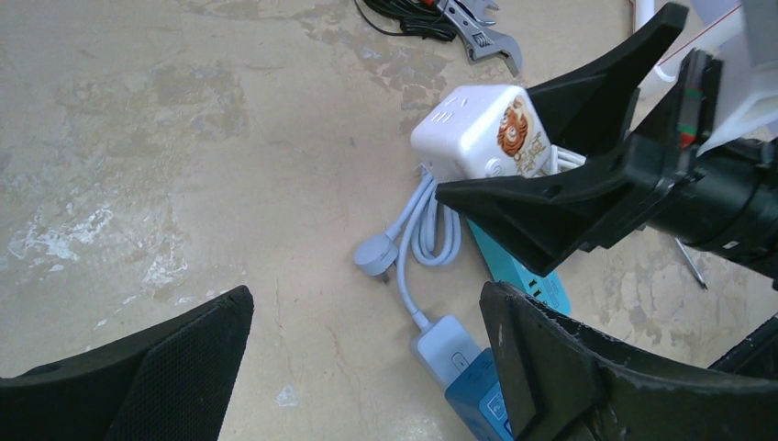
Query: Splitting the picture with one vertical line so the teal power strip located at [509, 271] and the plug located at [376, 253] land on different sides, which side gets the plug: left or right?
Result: left
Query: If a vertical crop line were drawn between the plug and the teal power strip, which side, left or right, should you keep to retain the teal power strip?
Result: right
